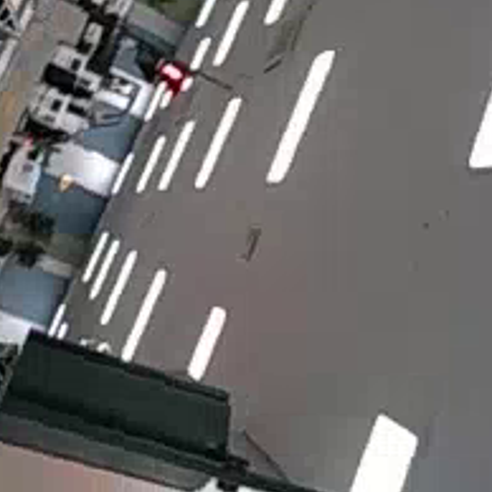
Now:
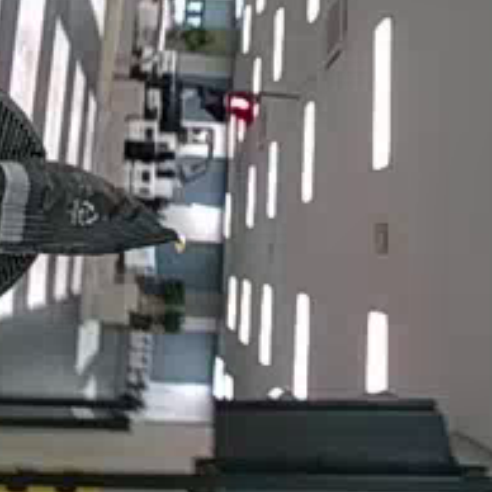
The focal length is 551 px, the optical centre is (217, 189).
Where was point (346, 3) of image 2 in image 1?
[303, 20]
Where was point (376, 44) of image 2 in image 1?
[312, 70]
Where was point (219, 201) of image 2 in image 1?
[119, 157]
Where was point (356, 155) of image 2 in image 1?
[257, 163]
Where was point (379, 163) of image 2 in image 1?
[273, 177]
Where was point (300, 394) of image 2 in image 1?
[121, 357]
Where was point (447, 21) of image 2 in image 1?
[378, 75]
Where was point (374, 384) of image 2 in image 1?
[193, 371]
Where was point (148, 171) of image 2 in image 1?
[60, 101]
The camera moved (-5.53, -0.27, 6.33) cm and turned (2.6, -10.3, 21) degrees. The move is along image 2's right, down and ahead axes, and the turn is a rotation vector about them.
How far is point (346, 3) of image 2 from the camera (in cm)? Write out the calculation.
Match in image 1: (303, 20)
Lens distortion: small
With the camera's turn undone = (303, 20) rotated by (-2.6, 10.3, -21) degrees = (340, 3)
Shift in x = 340 - 346 = -6 px, too small to triangulate
Depth ≈ 555.4 cm
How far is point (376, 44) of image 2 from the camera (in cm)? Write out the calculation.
Match in image 1: (312, 70)
Lens distortion: small
With the camera's turn undone = (312, 70) rotated by (-2.6, 10.3, -21) degrees = (367, 46)
Shift in x = 367 - 376 = -9 px, too small to triangulate
Depth ≈ 463.3 cm
